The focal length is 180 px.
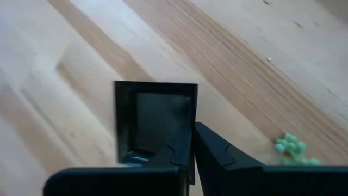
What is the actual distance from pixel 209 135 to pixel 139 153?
0.077 metres

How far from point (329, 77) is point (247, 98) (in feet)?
0.150

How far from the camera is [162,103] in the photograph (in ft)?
0.425

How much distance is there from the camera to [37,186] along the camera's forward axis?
0.600ft

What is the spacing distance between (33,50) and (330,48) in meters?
0.229

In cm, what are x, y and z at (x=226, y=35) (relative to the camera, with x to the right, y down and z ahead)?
(3.2, -4.0, 11.4)

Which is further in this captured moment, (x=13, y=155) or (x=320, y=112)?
(x=13, y=155)

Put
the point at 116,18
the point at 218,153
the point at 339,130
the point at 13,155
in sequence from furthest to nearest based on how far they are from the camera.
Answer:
the point at 13,155
the point at 116,18
the point at 339,130
the point at 218,153

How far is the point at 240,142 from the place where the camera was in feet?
0.392

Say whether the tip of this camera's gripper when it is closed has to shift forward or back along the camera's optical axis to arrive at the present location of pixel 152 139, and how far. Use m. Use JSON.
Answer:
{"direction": "forward", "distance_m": 0.027}

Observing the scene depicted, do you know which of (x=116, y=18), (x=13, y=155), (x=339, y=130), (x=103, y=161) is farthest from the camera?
(x=13, y=155)

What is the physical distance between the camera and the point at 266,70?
10.9cm

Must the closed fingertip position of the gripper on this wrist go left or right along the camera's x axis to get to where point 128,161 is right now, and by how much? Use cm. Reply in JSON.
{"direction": "left", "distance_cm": 5.0}

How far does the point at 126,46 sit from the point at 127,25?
1.5 centimetres

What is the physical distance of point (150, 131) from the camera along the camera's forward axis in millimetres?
136

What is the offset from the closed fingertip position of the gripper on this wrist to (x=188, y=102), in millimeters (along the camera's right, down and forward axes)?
(-3, -15, 14)

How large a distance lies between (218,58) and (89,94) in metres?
0.110

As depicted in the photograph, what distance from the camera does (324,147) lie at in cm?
10.5

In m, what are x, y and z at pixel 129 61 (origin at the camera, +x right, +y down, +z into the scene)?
(-0.036, -0.028, 0.135)

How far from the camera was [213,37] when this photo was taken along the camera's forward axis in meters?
0.116

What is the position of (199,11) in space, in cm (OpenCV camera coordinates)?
(1.5, -5.7, 11.6)

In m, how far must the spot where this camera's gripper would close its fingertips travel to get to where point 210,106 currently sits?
0.022

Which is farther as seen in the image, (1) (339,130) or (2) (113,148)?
(2) (113,148)

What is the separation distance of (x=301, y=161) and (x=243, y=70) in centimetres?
6.7

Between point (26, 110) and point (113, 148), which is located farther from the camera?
point (26, 110)

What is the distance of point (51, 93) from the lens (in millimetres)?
162

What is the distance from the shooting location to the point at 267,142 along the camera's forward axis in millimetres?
114
